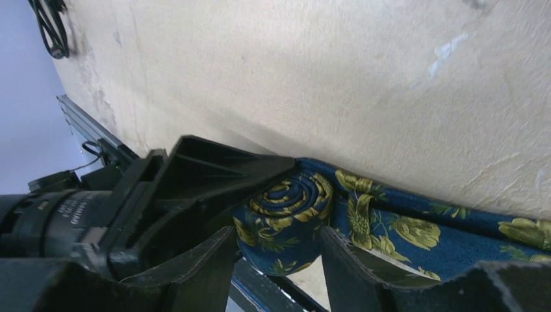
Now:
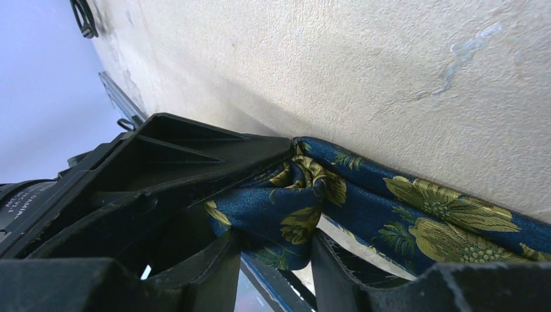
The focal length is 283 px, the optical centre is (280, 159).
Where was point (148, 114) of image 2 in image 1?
[120, 135]
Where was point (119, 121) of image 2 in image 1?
[85, 144]
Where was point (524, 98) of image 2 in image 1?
[485, 80]
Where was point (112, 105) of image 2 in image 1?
[69, 130]
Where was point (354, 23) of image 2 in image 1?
[361, 35]
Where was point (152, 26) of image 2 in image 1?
[147, 45]
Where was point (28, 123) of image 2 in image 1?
out of view
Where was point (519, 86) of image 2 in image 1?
[481, 72]
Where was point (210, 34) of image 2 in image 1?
[218, 49]
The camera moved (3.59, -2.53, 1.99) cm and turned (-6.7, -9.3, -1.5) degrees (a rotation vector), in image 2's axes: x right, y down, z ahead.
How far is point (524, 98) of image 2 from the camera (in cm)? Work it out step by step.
Same point in image 1: (485, 80)
Lens distortion: small
With the camera's turn undone = (485, 80) rotated by (6.7, 9.3, 1.5) degrees = (580, 35)
Disparity in y = 35 - 98 = -63 px
Pixels from centre = 35 - 159 = -124 px
Depth = (focal length * move down - pixels from centre * move ahead) / disparity = (283 * (-2.53) - (-124) * 1.99) / (-63) = (-715.99 - (-246.76)) / (-63) = -469.23 / (-63) = 7.4 cm
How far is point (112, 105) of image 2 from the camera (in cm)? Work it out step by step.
Same point in image 1: (69, 130)
Lens distortion: small
With the camera's turn undone = (69, 130) rotated by (6.7, 9.3, 1.5) degrees = (131, 96)
Disparity in x = 131 - 112 = 19 px
Pixels from centre = 131 - 280 = -149 px
Depth = (focal length * move right - pixels from centre * move ahead) / disparity = (283 * 3.59 - (-149) * 1.99) / 19 = (1015.97 - (-296.51)) / 19 = 1312.48 / 19 = 69.1 cm
